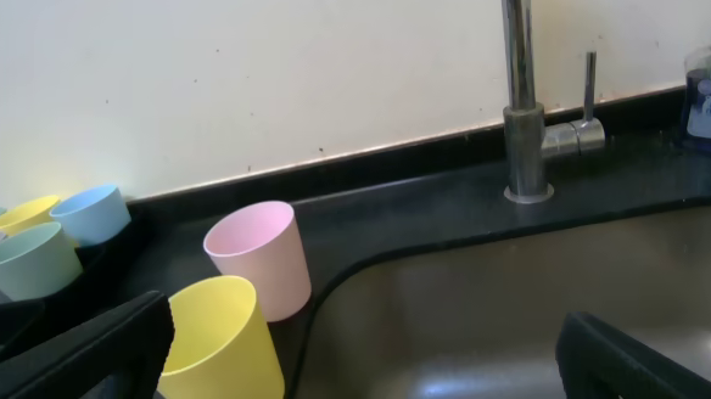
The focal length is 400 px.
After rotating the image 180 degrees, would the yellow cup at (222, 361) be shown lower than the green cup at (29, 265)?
no
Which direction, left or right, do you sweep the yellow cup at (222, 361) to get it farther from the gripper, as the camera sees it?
left
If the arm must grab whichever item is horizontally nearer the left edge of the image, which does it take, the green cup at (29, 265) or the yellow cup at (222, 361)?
the green cup
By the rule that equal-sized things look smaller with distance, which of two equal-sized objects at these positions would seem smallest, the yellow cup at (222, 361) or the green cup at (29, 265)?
the green cup
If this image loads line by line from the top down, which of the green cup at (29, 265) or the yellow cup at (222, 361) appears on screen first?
the green cup
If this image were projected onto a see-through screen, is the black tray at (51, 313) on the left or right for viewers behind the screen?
right
